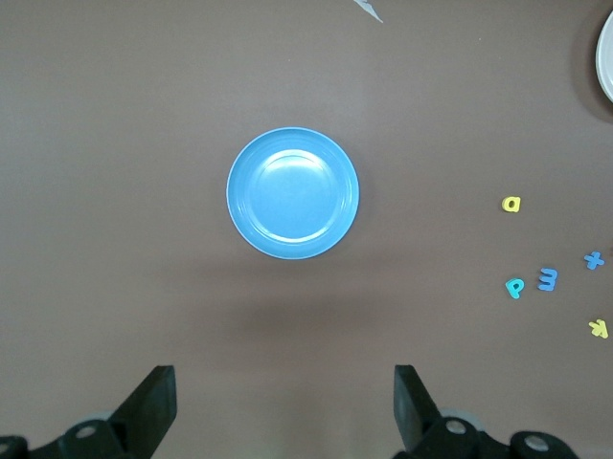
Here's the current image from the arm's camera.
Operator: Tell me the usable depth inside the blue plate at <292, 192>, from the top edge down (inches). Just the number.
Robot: 0.7
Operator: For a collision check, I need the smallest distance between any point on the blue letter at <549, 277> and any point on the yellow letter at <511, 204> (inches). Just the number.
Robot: 4.2
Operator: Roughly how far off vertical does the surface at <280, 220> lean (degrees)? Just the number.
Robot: 87
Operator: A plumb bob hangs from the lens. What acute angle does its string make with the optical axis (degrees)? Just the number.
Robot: 9
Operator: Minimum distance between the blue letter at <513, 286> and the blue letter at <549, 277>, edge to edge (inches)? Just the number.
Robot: 1.1
